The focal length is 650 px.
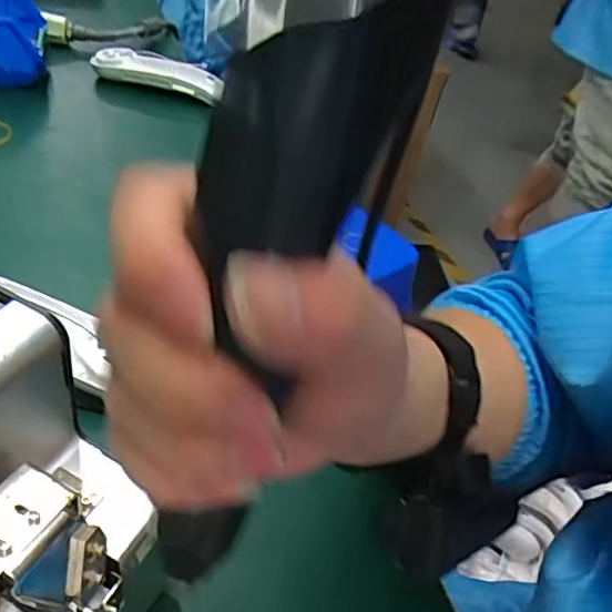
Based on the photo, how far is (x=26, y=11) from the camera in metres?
0.731

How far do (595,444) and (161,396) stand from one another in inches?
9.63

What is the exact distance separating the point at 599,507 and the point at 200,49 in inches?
53.08

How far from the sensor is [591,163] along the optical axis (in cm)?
160.1

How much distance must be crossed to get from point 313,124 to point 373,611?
0.823 ft

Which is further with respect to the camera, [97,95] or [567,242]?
[97,95]

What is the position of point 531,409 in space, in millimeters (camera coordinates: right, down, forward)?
(107, 51, 319)

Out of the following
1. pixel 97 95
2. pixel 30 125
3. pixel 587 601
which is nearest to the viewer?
pixel 587 601

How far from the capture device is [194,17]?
1.435m

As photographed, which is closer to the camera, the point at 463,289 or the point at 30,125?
the point at 463,289

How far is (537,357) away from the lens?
0.319m

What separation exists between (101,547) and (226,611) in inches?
3.90

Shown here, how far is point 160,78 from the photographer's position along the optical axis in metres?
0.729

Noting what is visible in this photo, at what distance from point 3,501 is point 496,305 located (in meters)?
0.248

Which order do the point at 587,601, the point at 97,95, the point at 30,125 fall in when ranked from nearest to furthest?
the point at 587,601 < the point at 30,125 < the point at 97,95

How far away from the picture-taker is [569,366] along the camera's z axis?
0.299 metres

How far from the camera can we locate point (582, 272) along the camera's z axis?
311mm

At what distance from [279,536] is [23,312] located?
0.537 feet

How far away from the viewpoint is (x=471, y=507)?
0.861ft

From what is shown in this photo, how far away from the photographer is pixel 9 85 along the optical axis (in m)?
0.677

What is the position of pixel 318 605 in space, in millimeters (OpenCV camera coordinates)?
(6, 146, 303)

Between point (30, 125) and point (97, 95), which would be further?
point (97, 95)

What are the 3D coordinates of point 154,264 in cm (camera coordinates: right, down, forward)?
(-3.5, -0.9, 14.9)
